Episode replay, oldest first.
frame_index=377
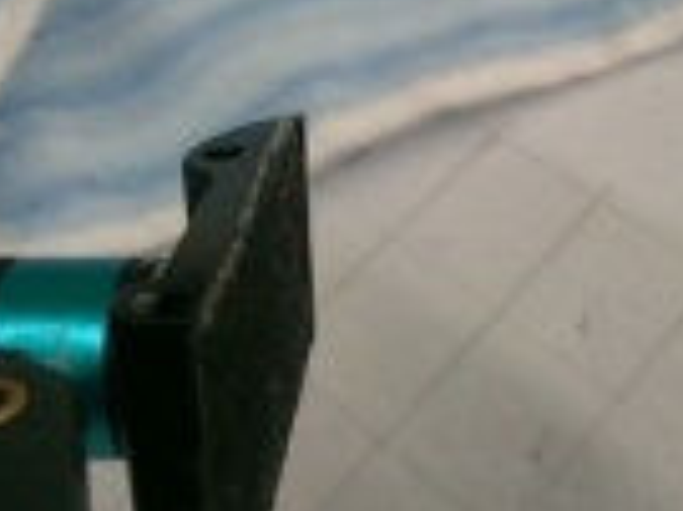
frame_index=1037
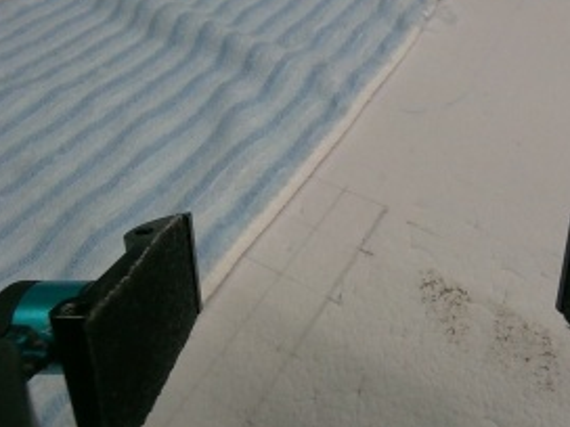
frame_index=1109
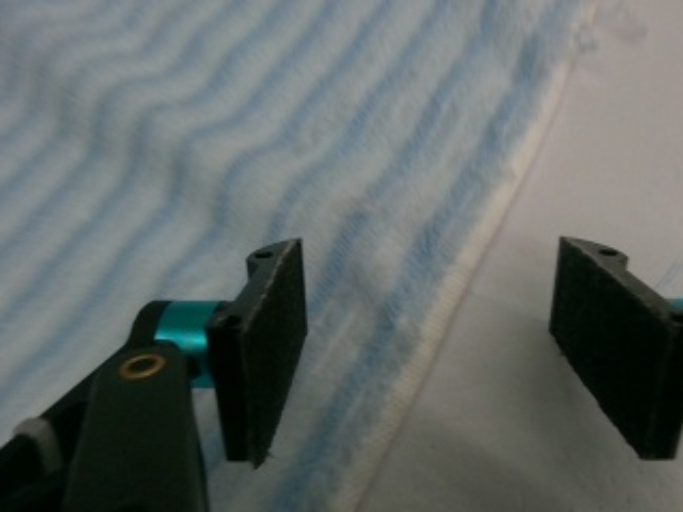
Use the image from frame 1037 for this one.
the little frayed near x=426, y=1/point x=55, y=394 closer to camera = Point x=55, y=394.
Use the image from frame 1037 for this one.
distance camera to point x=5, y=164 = 216 mm.
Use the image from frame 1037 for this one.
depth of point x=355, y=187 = 190 mm.
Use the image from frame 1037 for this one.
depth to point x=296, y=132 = 216 mm.
